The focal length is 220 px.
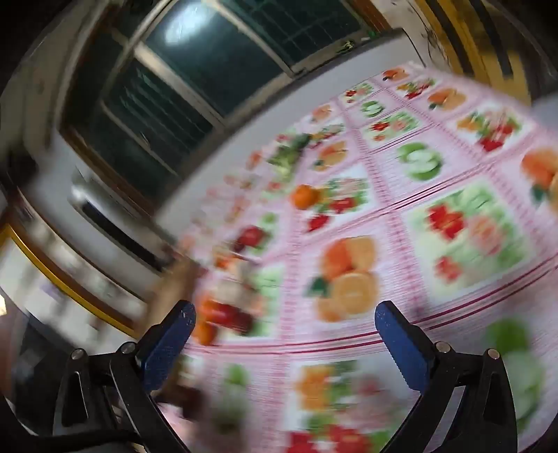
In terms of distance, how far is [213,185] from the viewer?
1.641 metres

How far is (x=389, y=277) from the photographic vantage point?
16.0 centimetres

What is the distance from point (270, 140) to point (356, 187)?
4.062 feet

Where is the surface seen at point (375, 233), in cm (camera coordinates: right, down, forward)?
(8.9, -0.6, 19.6)

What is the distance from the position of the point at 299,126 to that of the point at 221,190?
0.394 m

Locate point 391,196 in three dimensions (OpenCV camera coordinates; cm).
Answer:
(11.4, -4.6, 20.7)

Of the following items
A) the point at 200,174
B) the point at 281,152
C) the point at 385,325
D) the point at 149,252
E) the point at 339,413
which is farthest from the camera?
the point at 149,252

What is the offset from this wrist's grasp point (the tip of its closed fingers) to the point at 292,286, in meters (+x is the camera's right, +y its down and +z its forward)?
(0.007, 0.015, 0.107)

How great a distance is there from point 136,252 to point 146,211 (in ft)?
1.604

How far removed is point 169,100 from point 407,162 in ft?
5.940

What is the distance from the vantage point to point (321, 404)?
0.418 feet

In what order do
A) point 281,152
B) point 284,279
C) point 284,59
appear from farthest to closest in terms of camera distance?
1. point 284,59
2. point 281,152
3. point 284,279

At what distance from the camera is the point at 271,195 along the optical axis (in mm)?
433

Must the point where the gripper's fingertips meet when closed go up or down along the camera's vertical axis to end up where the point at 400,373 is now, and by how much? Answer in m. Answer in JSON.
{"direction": "down", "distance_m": 0.052}

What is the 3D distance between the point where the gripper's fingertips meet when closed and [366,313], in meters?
0.073

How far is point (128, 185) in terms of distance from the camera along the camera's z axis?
5.986 ft

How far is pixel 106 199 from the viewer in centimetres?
160.5

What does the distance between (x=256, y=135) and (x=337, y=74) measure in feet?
2.192

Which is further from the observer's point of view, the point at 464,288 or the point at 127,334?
the point at 127,334

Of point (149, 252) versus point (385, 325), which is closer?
point (385, 325)

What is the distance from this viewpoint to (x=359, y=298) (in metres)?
0.169

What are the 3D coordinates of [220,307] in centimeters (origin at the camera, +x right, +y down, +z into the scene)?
(-8.2, 8.6, 25.7)

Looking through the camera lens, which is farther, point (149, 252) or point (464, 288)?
point (149, 252)

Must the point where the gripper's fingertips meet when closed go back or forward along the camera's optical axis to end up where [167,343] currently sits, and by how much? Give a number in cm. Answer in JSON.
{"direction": "back", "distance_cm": 5.5}

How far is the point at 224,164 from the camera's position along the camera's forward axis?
4.918 ft

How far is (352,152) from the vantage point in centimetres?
31.7

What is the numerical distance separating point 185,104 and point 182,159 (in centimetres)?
51.8
